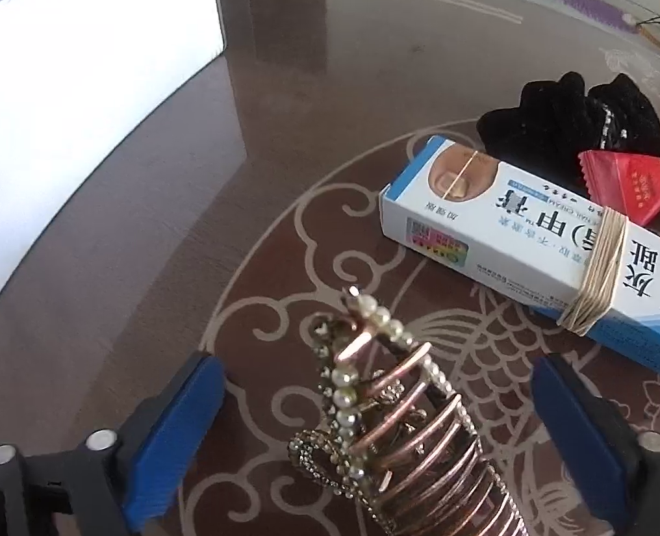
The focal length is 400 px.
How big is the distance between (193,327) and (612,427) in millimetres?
128

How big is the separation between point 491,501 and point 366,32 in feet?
0.890

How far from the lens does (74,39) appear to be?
0.133 m

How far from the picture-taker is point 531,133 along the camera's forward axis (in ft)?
0.452

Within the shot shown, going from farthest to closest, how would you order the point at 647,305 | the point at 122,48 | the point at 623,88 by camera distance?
the point at 122,48
the point at 623,88
the point at 647,305

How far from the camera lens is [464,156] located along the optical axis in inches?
5.36

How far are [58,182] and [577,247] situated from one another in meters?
0.222

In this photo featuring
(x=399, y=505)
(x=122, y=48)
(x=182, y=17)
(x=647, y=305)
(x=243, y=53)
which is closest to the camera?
(x=399, y=505)

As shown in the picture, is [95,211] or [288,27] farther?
[288,27]

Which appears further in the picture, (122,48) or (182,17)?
(182,17)

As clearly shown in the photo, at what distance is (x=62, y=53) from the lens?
131 millimetres

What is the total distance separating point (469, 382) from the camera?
11.9 centimetres

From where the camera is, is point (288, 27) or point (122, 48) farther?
point (288, 27)

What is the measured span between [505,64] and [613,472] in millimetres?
243

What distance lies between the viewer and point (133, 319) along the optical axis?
0.136 m

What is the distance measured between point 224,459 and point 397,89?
0.630 ft

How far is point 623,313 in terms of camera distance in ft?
0.313

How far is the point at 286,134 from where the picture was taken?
0.183 m

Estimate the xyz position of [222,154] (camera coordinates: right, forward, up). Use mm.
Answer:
(-51, 178, 53)

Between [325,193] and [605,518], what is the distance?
14.6 cm

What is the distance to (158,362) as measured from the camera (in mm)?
128

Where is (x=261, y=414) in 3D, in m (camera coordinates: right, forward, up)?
(-0.022, 0.118, -0.046)

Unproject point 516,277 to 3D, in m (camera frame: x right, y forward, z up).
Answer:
(0.059, 0.117, -0.003)
